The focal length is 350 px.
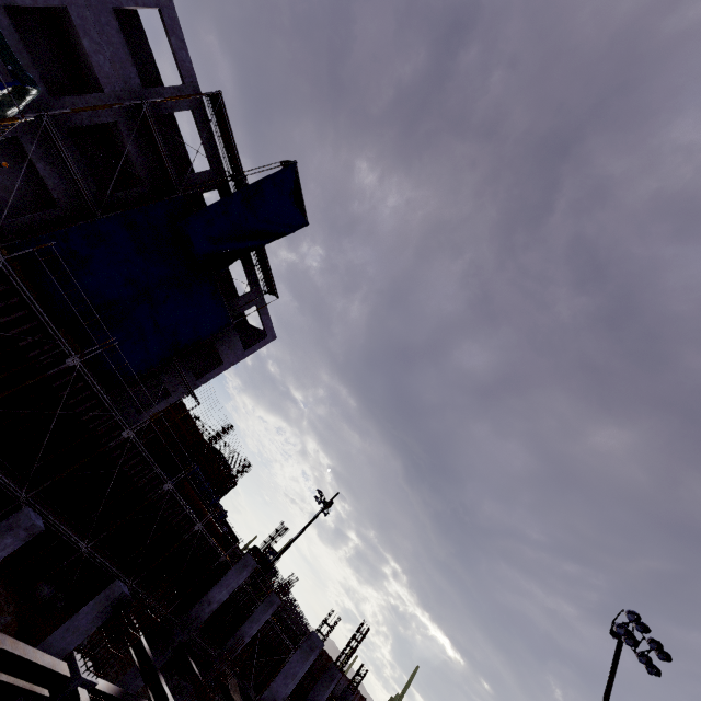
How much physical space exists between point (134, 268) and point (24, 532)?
12.3m

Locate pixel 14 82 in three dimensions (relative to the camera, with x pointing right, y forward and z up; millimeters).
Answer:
(-5818, 6074, 4641)

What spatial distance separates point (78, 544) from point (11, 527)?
7189 mm

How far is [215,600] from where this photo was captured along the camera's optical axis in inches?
649

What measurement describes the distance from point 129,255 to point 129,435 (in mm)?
8744

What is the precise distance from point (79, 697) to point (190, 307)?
56.2 ft

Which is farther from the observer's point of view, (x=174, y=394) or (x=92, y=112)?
(x=174, y=394)

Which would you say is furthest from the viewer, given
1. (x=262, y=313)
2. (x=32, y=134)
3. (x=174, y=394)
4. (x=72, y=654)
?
(x=262, y=313)

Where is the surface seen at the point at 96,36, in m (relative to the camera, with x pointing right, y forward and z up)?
(-11.09, 15.33, 13.72)

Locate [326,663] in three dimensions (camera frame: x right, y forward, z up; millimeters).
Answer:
(-2625, 39062, -34851)

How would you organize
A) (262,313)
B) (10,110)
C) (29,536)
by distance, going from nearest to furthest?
(10,110) → (29,536) → (262,313)

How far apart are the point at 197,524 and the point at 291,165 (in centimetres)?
2222

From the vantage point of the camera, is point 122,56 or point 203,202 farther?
point 203,202

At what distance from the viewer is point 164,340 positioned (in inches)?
786

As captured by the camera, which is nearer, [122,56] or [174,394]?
[122,56]

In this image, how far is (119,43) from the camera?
52.3 feet

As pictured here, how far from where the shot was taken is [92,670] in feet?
22.6

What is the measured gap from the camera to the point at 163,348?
20094mm

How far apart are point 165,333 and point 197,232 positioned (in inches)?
233

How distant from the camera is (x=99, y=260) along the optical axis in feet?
54.1

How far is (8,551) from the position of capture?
953 centimetres

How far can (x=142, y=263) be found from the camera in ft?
58.6

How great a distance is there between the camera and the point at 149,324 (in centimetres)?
1909
